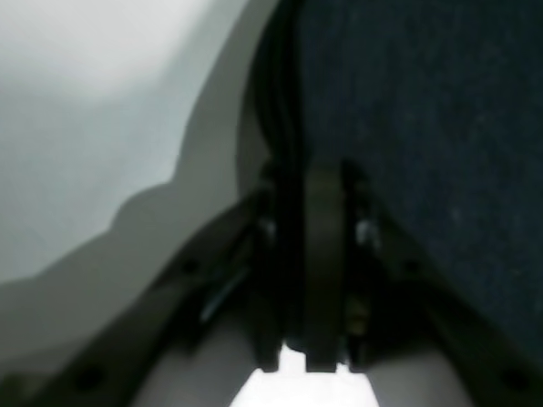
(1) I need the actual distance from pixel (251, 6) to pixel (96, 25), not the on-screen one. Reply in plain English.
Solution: Looks like 38 millimeters.
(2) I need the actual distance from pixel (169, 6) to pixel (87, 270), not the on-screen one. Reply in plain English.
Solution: Looks like 61 millimeters.
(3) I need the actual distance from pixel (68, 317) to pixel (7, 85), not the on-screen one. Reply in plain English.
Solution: Looks like 48 millimeters.
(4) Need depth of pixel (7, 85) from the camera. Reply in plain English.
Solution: Close to 100 millimeters.
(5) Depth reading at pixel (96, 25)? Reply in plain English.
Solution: It's 107 millimeters away.
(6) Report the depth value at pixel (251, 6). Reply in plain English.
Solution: 123 millimeters.
